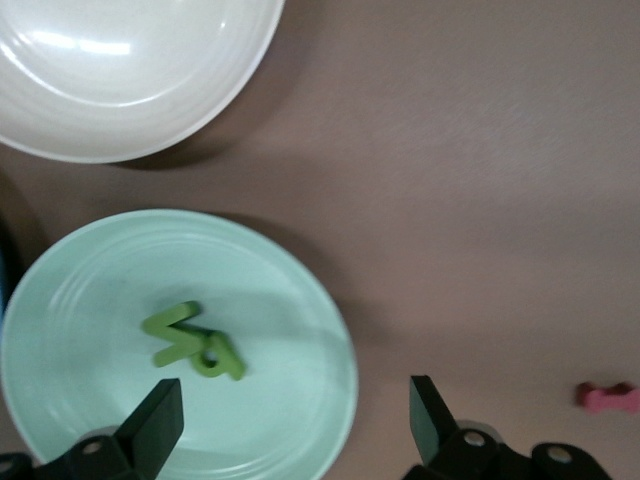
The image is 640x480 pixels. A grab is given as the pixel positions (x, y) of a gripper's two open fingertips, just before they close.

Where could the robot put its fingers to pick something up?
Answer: [[136, 367], [244, 313]]

